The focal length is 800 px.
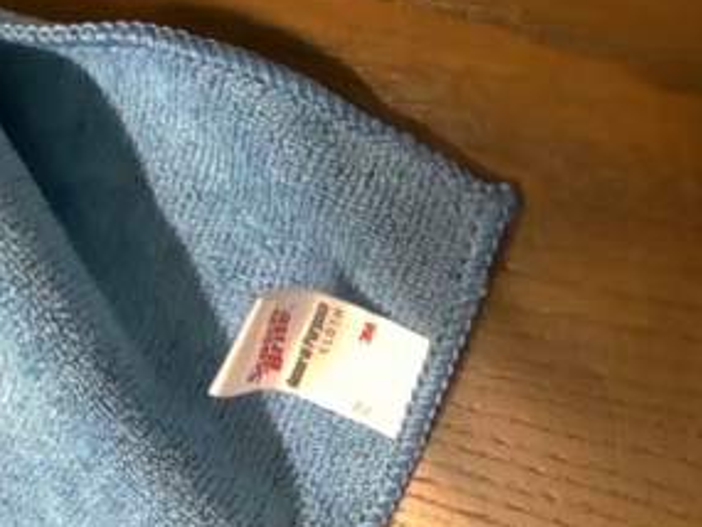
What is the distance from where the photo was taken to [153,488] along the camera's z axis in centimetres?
14.6

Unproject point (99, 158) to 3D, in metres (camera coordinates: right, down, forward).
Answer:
(-0.049, -0.020, 0.159)

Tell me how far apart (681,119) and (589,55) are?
0.018 m

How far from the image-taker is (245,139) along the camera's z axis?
14.4 centimetres

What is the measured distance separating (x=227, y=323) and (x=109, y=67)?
5.2cm

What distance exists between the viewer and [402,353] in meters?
0.141

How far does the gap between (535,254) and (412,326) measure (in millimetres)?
25

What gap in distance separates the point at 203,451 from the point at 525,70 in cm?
9.0

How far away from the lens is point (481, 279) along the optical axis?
137mm

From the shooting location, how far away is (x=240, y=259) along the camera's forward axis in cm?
15.1

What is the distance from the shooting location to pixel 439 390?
14.0 centimetres

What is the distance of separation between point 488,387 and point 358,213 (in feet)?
0.127

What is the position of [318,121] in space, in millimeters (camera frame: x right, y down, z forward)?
(-5, -24, 139)

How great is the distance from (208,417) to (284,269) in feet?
0.107

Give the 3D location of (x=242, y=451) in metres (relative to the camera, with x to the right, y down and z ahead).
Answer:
(-0.021, 0.036, 0.152)

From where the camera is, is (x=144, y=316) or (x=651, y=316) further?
(x=144, y=316)

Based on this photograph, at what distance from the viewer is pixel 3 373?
0.504ft

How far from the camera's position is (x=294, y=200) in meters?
0.144

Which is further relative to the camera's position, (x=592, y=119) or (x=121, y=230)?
(x=121, y=230)

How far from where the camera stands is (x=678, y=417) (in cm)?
13.0
